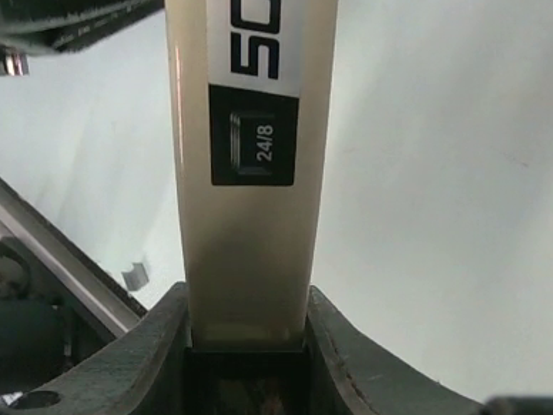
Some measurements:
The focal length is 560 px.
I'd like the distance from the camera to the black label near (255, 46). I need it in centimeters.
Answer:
~9.3 cm.
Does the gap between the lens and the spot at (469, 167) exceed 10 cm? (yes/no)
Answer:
Yes.
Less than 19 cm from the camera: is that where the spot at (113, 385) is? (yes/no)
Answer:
Yes.
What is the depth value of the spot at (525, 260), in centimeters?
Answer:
~23.1 cm.
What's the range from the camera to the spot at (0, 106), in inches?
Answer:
~18.7 in.
